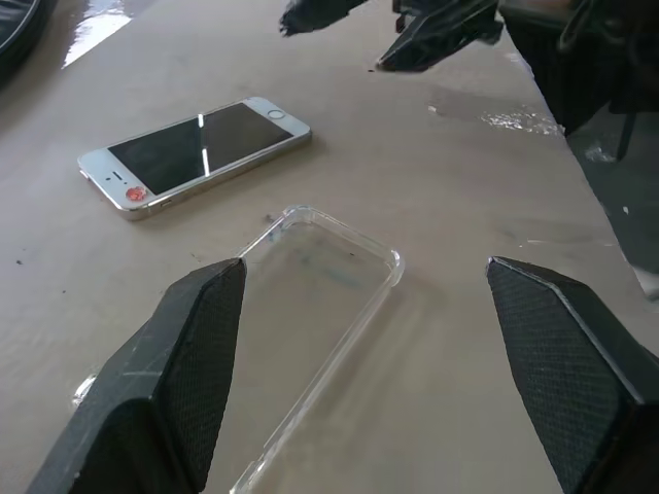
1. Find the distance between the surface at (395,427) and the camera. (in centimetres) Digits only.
13.6
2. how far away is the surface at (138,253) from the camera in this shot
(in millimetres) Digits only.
180
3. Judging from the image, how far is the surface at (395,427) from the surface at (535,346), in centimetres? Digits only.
7.2
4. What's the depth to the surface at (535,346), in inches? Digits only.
3.2
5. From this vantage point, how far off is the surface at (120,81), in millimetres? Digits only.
282
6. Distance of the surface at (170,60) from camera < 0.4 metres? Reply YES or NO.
YES
